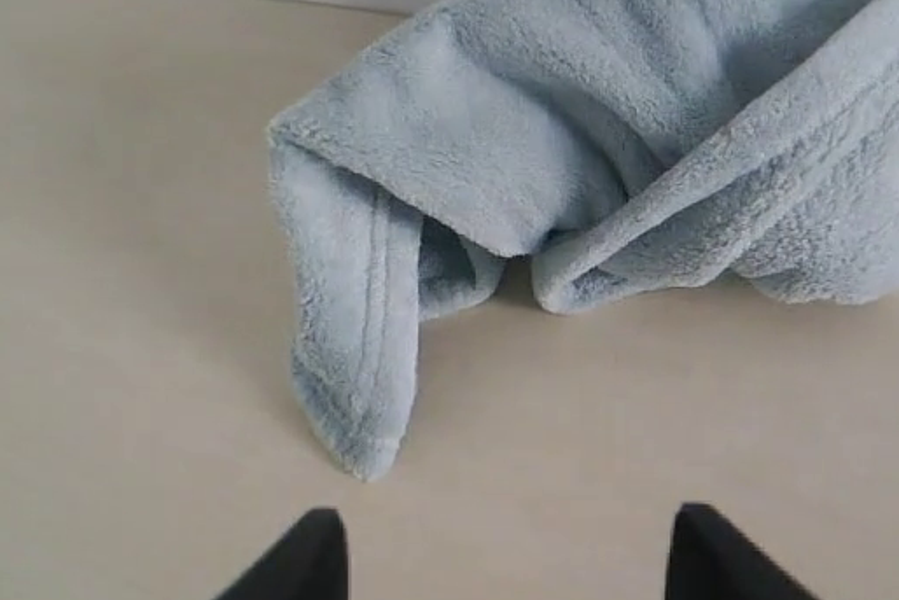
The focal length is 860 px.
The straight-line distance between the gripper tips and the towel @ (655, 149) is 8.9in.
